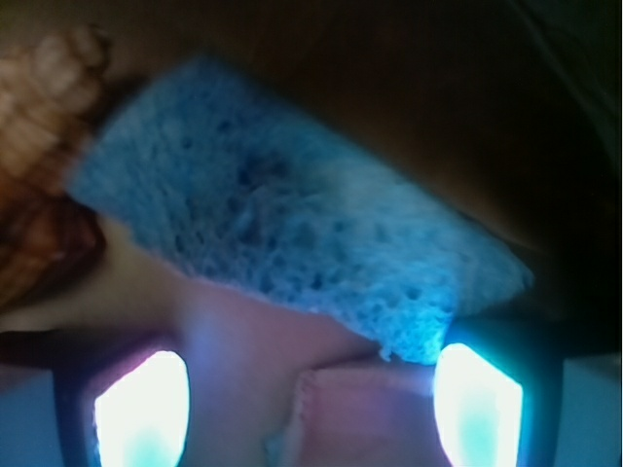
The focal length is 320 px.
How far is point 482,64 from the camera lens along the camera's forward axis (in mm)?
74

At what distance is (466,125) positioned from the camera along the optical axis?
0.251ft

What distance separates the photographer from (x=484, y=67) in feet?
0.243

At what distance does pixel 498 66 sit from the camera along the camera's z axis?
7.4 cm

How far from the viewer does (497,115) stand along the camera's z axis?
76 millimetres
